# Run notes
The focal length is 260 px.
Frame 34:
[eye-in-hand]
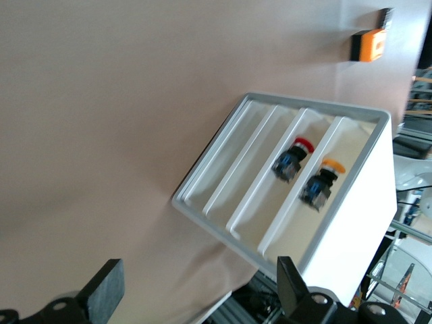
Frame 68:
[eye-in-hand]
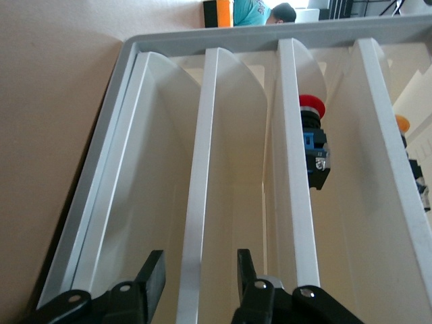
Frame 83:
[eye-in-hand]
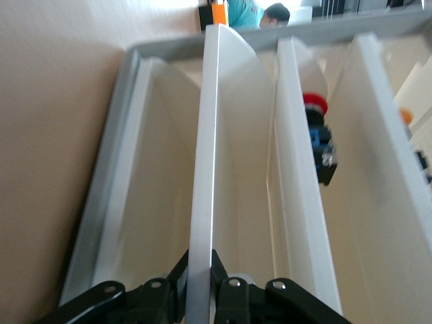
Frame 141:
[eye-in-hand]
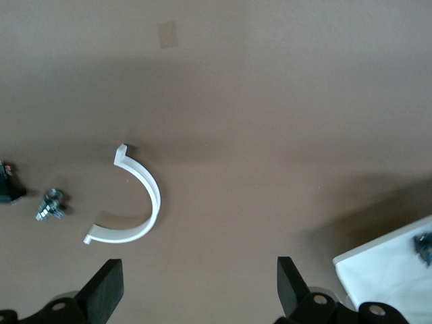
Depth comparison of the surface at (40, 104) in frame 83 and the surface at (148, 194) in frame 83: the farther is the surface at (148, 194) in frame 83.
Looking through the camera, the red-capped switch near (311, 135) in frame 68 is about 20.6 centimeters away.
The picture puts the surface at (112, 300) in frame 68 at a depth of 10.6 centimeters.
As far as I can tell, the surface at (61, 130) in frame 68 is 17.0 centimeters from the camera.
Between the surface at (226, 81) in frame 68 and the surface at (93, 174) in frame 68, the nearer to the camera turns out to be the surface at (93, 174) in frame 68.
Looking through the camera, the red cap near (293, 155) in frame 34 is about 44.6 centimeters away.
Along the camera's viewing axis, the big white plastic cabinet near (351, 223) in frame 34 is 40.8 centimeters out.
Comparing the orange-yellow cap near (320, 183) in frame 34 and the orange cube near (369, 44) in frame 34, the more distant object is the orange cube.
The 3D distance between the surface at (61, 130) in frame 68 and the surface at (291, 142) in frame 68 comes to 15.5 centimeters.
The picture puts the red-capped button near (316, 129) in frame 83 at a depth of 21.0 centimeters.
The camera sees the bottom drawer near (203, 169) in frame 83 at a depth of 17.1 centimeters.
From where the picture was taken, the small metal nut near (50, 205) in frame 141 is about 42.5 centimeters away.
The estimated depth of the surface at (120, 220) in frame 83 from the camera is 18.2 centimeters.
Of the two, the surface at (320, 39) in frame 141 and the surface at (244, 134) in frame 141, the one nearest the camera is the surface at (320, 39) in frame 141.
